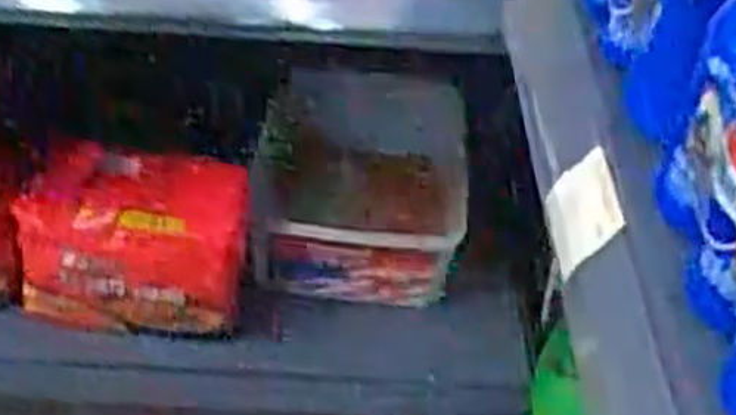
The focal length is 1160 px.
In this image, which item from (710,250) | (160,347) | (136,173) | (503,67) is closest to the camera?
(710,250)

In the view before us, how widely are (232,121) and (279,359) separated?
25.5cm

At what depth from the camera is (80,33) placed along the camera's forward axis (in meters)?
0.939

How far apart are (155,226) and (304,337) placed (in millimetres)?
187

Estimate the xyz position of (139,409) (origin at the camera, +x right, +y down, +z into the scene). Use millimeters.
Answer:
(-222, 196, 1142)

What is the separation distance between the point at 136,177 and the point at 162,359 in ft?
0.661

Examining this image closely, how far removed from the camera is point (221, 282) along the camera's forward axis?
106.3 cm

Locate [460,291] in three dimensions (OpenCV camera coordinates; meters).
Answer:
(0.086, 0.077, 1.068)

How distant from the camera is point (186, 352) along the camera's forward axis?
3.621ft

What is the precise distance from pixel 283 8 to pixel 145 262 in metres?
0.281

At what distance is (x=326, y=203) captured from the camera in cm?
102.3

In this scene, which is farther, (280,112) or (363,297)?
(363,297)

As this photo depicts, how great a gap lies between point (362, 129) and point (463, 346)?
0.244 metres

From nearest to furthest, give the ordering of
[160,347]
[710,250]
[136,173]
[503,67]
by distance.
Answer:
[710,250]
[503,67]
[136,173]
[160,347]

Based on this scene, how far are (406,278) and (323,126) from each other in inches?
7.15

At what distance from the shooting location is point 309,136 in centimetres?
98.4

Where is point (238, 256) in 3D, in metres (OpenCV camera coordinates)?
(-0.117, 0.044, 1.060)

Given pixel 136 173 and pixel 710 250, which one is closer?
pixel 710 250

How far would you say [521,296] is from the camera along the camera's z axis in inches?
41.02

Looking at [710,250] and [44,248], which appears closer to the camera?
[710,250]

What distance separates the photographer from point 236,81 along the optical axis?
948 mm

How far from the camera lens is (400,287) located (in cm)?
108.0

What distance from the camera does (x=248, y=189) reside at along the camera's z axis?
3.361 ft
